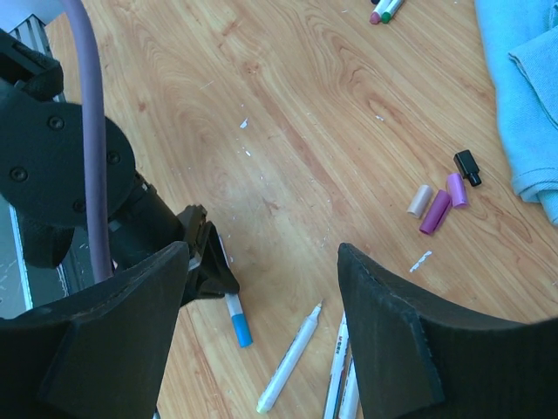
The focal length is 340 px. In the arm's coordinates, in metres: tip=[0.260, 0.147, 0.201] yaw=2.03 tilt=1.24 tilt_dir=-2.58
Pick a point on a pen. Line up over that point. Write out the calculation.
Pen: at (268, 397)
Where the gripper would land: (327, 296)
Gap right in the picture ≈ -0.056 m
Gap up in the picture ≈ -0.087 m
Picture right, in the arm's axes = (cos(yaw), sin(yaw)) = (cos(2.03), sin(2.03)) = (-0.443, 0.896)
Picture up, in the arm's axes = (-sin(yaw), cos(yaw)) = (-0.896, -0.443)
Move = gap right * picture right + gap up * picture up = -0.056 * (-0.443, 0.896) + (-0.087) * (-0.896, -0.443) = (0.103, -0.012) m
Target = tip + move = (0.260, 0.147) + (0.103, -0.012) = (0.363, 0.135) m
Distance to move = sqrt(0.103^2 + (-0.012)^2) = 0.104 m
Lined up to begin with (within 0.02 m)? 0.104 >= 0.02, so no
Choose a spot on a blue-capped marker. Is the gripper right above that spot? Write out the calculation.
Blue-capped marker: at (233, 301)
Where the gripper would land: (327, 296)
Gap right in the picture ≈ -0.094 m
Gap up in the picture ≈ -0.004 m
Picture right, in the arm's axes = (cos(yaw), sin(yaw)) = (cos(2.03), sin(2.03)) = (-0.443, 0.896)
Picture up, in the arm's axes = (-sin(yaw), cos(yaw)) = (-0.896, -0.443)
Move = gap right * picture right + gap up * picture up = -0.094 * (-0.443, 0.896) + (-0.004) * (-0.896, -0.443) = (0.045, -0.082) m
Target = tip + move = (0.260, 0.147) + (0.045, -0.082) = (0.305, 0.065) m
Distance to move = sqrt(0.045^2 + (-0.082)^2) = 0.094 m
Lined up (within 0.02 m)? 0.094 >= 0.02, so no
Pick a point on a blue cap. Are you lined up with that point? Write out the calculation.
Blue cap: at (239, 319)
Where the gripper would land: (327, 296)
Gap right in the picture ≈ -0.086 m
Gap up in the picture ≈ -0.020 m
Picture right, in the arm's axes = (cos(yaw), sin(yaw)) = (cos(2.03), sin(2.03)) = (-0.443, 0.896)
Picture up, in the arm's axes = (-sin(yaw), cos(yaw)) = (-0.896, -0.443)
Move = gap right * picture right + gap up * picture up = -0.086 * (-0.443, 0.896) + (-0.020) * (-0.896, -0.443) = (0.056, -0.068) m
Target = tip + move = (0.260, 0.147) + (0.056, -0.068) = (0.316, 0.079) m
Distance to move = sqrt(0.056^2 + (-0.068)^2) = 0.088 m
Lined up (within 0.02 m)? 0.088 >= 0.02, so no
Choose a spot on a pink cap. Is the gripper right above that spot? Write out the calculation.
Pink cap: at (456, 187)
Where the gripper would land: (327, 296)
Gap right in the picture ≈ 0.124 m
Gap up in the picture ≈ 0.090 m
Picture right, in the arm's axes = (cos(yaw), sin(yaw)) = (cos(2.03), sin(2.03)) = (-0.443, 0.896)
Picture up, in the arm's axes = (-sin(yaw), cos(yaw)) = (-0.896, -0.443)
Move = gap right * picture right + gap up * picture up = 0.124 * (-0.443, 0.896) + 0.090 * (-0.896, -0.443) = (-0.136, 0.071) m
Target = tip + move = (0.260, 0.147) + (-0.136, 0.071) = (0.124, 0.218) m
Distance to move = sqrt((-0.136)^2 + 0.071^2) = 0.153 m
Lined up (within 0.02 m)? 0.153 >= 0.02, so no
